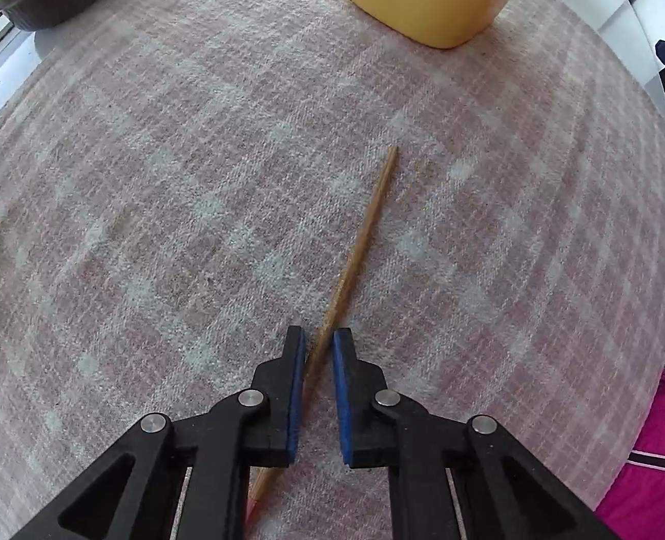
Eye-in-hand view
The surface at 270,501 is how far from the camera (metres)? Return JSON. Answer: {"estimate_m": 0.107}
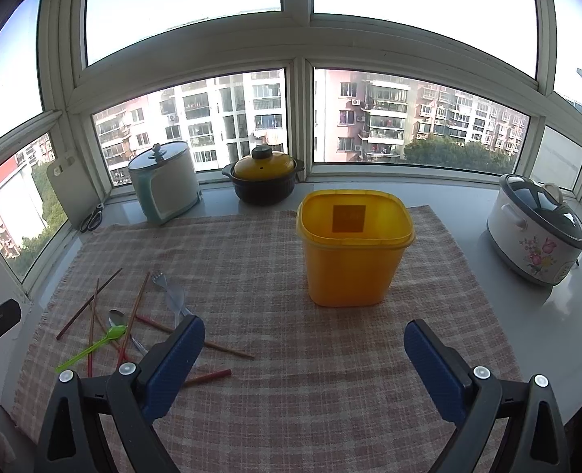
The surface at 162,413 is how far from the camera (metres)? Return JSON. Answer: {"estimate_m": 0.062}
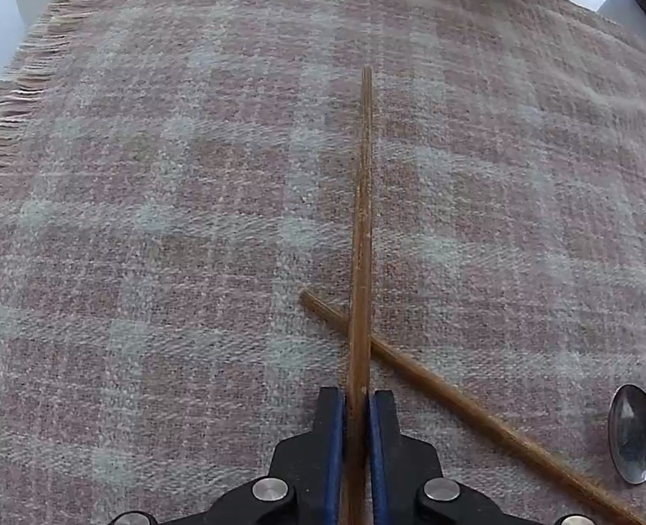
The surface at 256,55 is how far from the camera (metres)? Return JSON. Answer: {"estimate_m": 0.177}
